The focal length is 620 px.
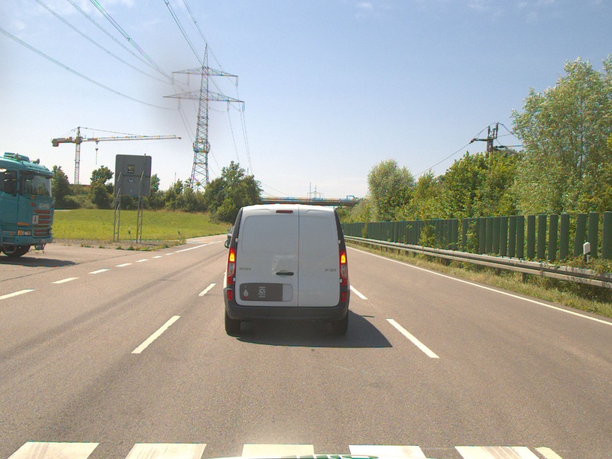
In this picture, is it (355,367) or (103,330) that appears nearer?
(355,367)

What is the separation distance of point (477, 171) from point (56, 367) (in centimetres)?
2751

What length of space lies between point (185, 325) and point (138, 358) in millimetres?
2489

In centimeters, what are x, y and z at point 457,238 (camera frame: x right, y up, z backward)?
(602, -35, -2468)

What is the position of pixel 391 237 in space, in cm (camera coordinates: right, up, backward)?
(527, -49, -3807)

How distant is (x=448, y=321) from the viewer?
33.4 feet

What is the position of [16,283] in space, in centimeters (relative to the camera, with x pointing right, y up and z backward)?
(-711, -126, -1507)

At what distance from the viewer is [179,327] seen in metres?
9.05

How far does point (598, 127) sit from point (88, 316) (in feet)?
56.7

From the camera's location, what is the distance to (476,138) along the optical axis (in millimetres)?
48041

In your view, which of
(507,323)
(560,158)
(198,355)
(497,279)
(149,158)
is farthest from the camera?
(149,158)

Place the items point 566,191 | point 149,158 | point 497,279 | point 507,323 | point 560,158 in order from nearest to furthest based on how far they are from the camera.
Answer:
point 507,323 < point 497,279 < point 566,191 < point 560,158 < point 149,158

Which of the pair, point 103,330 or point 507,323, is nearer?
point 103,330

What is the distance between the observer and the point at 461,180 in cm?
3191

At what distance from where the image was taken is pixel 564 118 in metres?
20.9

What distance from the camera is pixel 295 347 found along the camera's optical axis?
7.85 meters

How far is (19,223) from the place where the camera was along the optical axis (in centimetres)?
2057

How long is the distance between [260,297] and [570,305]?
300 inches

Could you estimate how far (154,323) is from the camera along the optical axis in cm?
942

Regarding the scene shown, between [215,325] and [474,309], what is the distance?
518cm

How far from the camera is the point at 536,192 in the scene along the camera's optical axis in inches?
855

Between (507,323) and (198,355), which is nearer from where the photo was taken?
(198,355)

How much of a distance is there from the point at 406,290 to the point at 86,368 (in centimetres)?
1002
